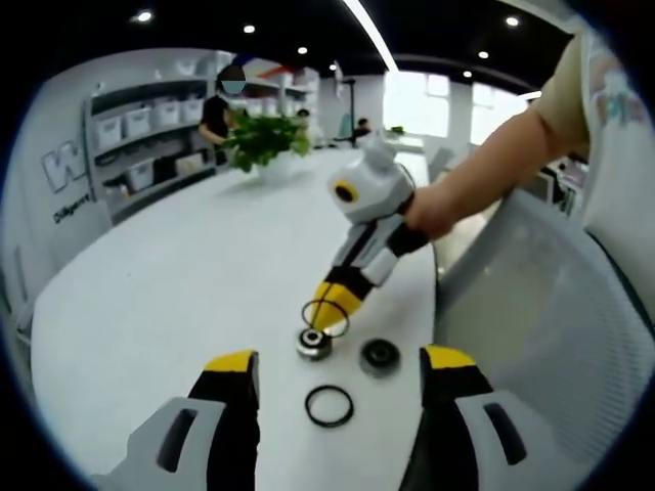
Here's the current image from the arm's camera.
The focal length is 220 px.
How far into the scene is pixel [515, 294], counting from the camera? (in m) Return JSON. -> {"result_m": 0.180}
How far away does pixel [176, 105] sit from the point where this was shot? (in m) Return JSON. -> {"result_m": 1.303}
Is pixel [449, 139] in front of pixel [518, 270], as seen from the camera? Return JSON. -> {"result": false}
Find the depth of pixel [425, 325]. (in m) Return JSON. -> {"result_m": 0.247}
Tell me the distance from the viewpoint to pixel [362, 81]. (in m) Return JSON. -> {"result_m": 3.915}
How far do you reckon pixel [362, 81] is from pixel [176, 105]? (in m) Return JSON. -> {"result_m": 4.240}
